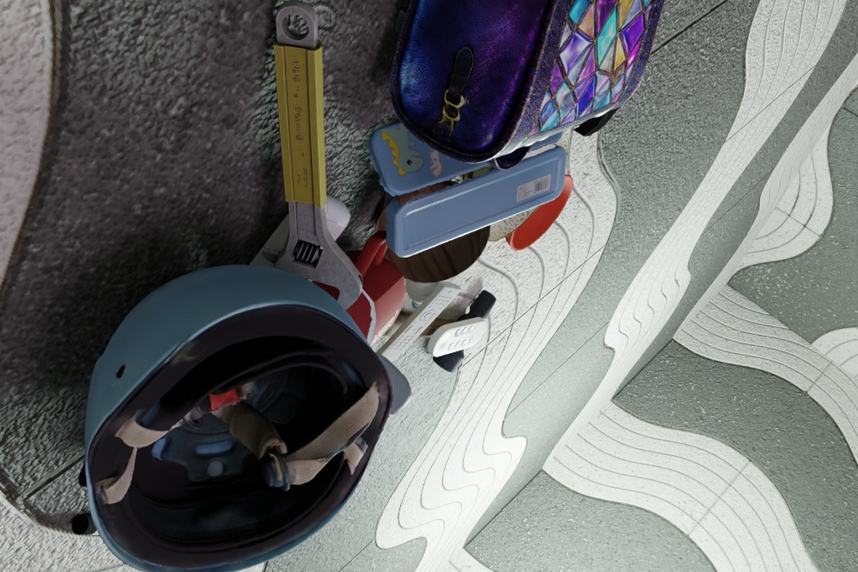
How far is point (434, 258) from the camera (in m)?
0.790
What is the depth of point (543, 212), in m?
1.012
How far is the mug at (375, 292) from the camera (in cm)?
73.4
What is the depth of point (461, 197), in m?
0.716
